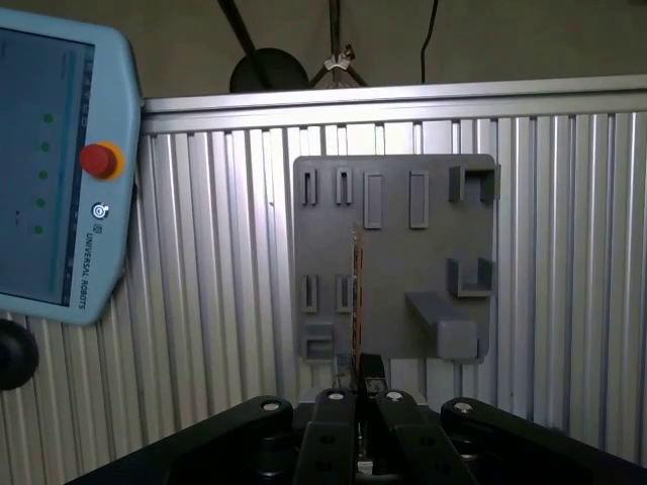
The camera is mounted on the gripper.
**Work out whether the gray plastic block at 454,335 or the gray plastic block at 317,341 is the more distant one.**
the gray plastic block at 317,341

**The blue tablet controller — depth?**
378 mm

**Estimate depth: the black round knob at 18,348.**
438 mm

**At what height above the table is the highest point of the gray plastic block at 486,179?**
43 mm

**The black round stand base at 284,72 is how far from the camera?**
1162 mm

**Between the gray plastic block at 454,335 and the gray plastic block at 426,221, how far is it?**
147 mm

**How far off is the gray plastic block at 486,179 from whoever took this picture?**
392 mm

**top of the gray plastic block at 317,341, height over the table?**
42 mm

